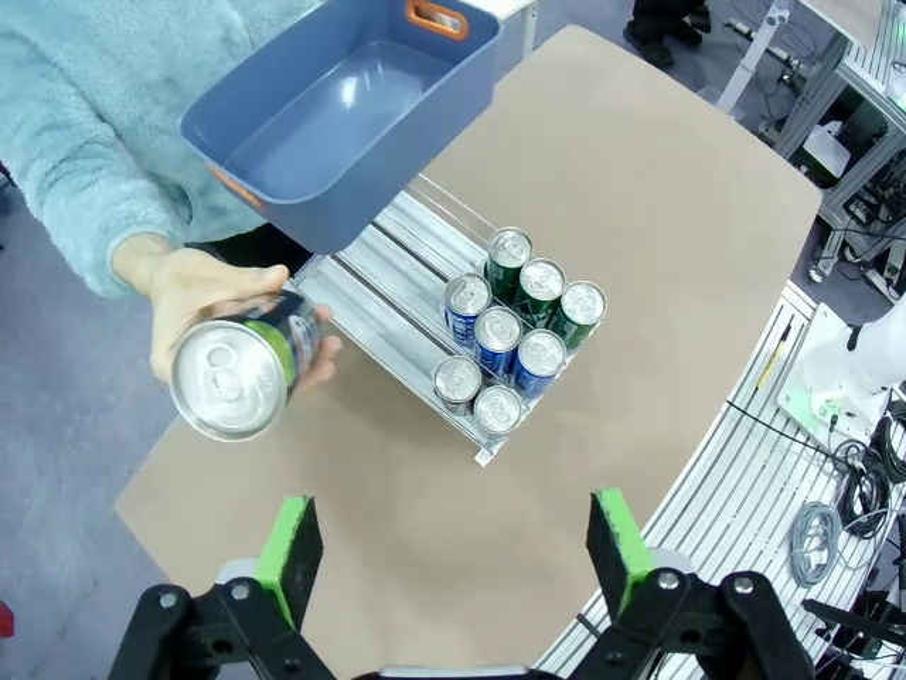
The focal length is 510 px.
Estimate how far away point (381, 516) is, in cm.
63.0
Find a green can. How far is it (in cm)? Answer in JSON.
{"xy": [542, 279], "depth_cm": 55.8}
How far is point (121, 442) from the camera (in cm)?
151.9
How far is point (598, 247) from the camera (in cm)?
72.3
